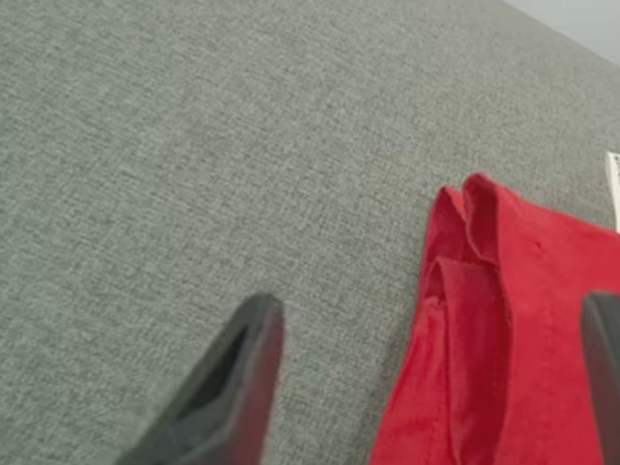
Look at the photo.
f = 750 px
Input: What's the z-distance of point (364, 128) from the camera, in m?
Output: Close to 0.244 meters.
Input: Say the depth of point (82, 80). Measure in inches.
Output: I'd say 8.4 inches.
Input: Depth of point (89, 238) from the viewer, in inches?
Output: I'd estimate 7.1 inches.
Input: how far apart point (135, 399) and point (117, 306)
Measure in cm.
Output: It comes to 2.3 centimeters.
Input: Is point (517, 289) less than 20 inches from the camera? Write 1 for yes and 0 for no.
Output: 1
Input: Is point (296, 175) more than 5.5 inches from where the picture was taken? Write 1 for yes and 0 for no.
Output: 1
